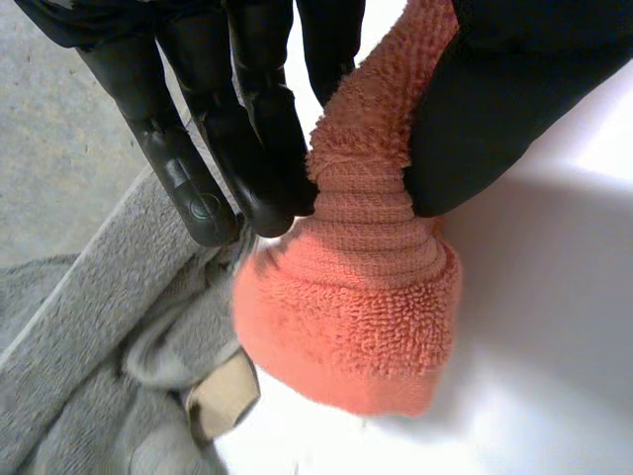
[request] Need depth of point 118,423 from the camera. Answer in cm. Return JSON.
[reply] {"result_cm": 23.5}
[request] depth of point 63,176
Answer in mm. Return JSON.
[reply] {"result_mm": 597}
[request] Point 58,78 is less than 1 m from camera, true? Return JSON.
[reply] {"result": true}
